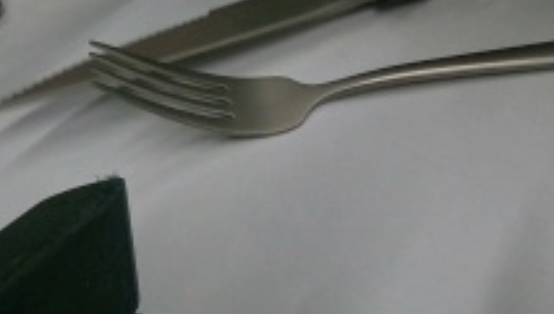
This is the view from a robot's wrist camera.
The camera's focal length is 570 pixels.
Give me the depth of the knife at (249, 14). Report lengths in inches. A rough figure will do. about 8 inches
